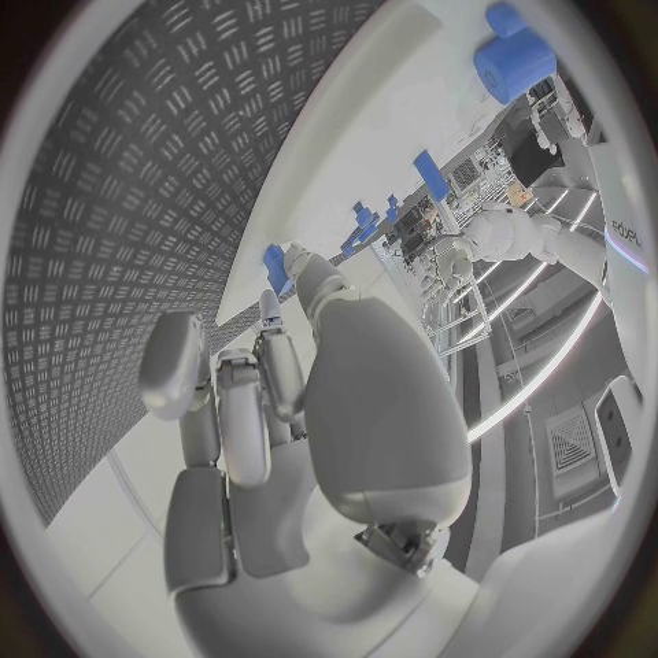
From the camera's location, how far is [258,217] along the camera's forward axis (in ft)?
0.286

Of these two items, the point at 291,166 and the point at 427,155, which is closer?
the point at 291,166

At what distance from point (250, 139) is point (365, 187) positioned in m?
0.093

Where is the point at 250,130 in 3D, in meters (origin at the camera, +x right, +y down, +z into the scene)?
(-0.027, -0.058, 0.049)

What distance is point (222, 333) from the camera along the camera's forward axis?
0.746ft

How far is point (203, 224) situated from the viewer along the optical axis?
7.0cm

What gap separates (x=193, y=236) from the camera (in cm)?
7.1

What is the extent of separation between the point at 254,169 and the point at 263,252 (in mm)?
58

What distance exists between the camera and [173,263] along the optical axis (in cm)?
7.2

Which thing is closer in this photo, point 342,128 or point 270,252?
point 342,128

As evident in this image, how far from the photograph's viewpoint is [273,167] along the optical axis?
0.072m

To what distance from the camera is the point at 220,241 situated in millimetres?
90

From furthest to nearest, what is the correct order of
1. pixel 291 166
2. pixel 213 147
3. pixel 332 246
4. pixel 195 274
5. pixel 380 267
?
1. pixel 380 267
2. pixel 332 246
3. pixel 195 274
4. pixel 291 166
5. pixel 213 147

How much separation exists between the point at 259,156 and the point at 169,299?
0.084m

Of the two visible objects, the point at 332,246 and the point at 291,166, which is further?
the point at 332,246

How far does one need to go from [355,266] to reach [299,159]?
4.412 feet

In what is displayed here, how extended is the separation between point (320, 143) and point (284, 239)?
69 mm

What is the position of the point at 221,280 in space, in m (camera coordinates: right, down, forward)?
(-0.076, -0.029, 0.124)

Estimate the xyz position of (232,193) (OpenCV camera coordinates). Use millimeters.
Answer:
(-41, -49, 69)

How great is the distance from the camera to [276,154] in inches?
2.68

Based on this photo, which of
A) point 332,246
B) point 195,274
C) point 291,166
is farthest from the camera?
point 332,246

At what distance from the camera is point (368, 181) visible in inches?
4.45

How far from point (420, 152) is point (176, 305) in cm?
20.7
